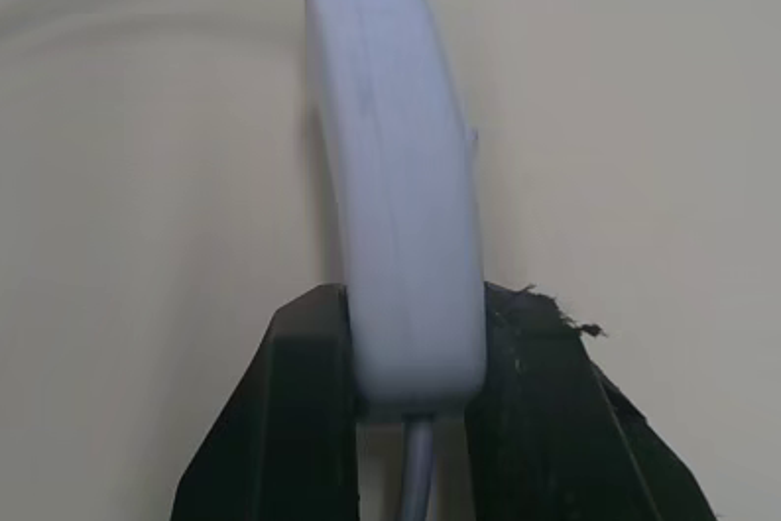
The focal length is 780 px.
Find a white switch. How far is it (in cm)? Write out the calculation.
Pixel: (392, 225)
Edge pixels: (334, 191), (471, 170)
Size in pixels = √((471 - 334)² + (191 - 170)²) = 139 px
Physical size ≈ 1.4 cm
Depth = focal length · physical size / size in pixels = 780 · 1.4 / 139 = 7.9 cm
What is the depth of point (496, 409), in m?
0.073
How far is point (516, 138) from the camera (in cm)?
12.3
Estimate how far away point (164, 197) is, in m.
0.125
